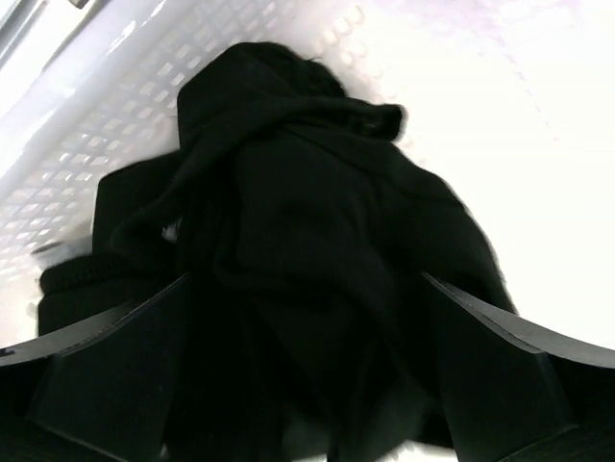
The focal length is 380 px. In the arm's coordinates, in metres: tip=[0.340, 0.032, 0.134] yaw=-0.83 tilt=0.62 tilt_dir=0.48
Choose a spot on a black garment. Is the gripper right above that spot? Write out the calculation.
Black garment: pixel (312, 228)
Where the gripper would land: (305, 280)
Offset right in the image ≈ 0.000 m
Offset up in the image ≈ 0.025 m
Image right, in the arm's axes = (cos(yaw), sin(yaw)) = (cos(-0.83), sin(-0.83)) = (0.675, -0.738)
Image up, in the arm's axes = (-sin(yaw), cos(yaw)) = (0.738, 0.675)
Move = offset right × image right + offset up × image up = 0.000 × (0.675, -0.738) + 0.025 × (0.738, 0.675) = (0.018, 0.017) m
Goal = tip + move = (0.340, 0.032) + (0.018, 0.017) = (0.358, 0.049) m
Length of the move = √(0.018² + 0.017²) = 0.025 m
Lined up (within 0.02 m)? 0.025 ≥ 0.02, so no
